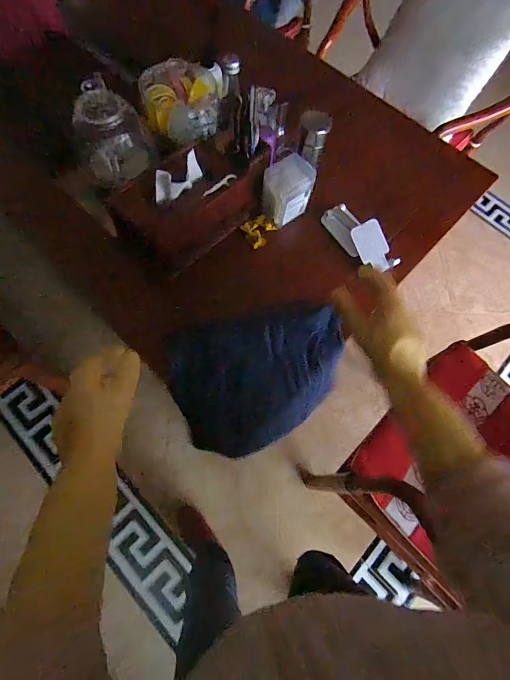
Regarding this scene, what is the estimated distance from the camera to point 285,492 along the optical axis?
1226mm

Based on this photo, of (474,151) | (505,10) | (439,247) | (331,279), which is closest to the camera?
(331,279)

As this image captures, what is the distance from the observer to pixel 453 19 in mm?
1086

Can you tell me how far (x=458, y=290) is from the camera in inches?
66.88

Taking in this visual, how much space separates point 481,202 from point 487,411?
1394 millimetres

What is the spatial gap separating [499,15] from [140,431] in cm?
169.8

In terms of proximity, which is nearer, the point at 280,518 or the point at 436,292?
the point at 280,518

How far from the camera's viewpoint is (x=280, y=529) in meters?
1.177

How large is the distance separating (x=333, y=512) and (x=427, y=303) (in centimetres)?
107.0

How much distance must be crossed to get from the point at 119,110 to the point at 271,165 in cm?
28.3

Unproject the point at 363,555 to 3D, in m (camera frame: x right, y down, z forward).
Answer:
(0.365, 0.727, 1.163)

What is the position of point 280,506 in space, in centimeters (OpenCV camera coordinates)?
(9.1, 58.4, 120.9)

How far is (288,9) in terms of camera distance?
4.386ft

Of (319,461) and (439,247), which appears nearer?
(319,461)

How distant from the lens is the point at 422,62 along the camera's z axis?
3.894 ft

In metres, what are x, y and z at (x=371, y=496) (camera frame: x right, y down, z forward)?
(0.274, 0.367, 0.808)

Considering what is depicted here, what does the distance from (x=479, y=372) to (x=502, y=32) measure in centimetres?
103.9

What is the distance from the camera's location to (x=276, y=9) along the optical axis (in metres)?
1.345

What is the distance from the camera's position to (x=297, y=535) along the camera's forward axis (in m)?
1.172

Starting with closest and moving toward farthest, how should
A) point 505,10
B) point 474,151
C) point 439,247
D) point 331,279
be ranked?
point 331,279
point 505,10
point 474,151
point 439,247

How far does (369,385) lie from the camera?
114.7cm

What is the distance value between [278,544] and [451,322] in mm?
1291

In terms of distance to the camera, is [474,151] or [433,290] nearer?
[474,151]
